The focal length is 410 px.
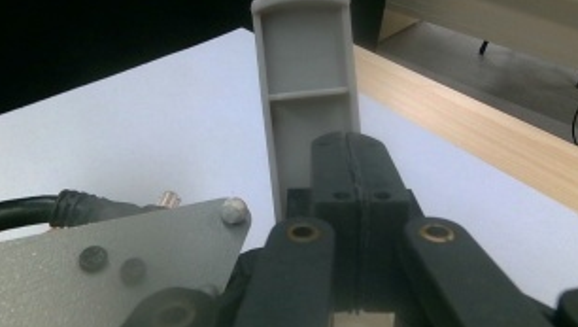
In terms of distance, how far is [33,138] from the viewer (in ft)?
1.164

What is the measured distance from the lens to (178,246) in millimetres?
70

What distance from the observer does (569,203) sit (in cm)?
29.8

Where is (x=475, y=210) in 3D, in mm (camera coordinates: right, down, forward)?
(124, 31, 269)

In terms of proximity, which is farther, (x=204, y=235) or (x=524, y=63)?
(x=524, y=63)

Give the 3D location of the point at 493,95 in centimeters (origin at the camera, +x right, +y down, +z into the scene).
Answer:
(81.5, -27.0, 157.9)

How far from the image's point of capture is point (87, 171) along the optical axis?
0.321 meters

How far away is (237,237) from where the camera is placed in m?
0.074

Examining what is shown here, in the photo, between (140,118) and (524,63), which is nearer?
(140,118)

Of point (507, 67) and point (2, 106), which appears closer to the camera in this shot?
point (2, 106)

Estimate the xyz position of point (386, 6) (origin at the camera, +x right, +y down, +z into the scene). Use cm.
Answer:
(38.9, -62.6, 159.0)

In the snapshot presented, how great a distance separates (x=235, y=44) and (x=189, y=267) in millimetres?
430

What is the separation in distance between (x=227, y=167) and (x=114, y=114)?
0.446 feet

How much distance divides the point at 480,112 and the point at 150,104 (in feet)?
1.031

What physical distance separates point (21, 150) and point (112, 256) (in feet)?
1.114

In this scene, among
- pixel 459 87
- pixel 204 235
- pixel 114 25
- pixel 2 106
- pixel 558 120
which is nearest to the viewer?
pixel 204 235

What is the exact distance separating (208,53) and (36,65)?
37.0 cm

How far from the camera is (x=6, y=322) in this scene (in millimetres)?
63

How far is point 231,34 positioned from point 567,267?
40.3 cm

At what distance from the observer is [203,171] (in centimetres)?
31.3

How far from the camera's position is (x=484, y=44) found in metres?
1.879

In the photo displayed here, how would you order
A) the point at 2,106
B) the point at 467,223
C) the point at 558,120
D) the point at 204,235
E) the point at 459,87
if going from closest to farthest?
the point at 204,235 < the point at 467,223 < the point at 2,106 < the point at 558,120 < the point at 459,87

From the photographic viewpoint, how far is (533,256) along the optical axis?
241mm
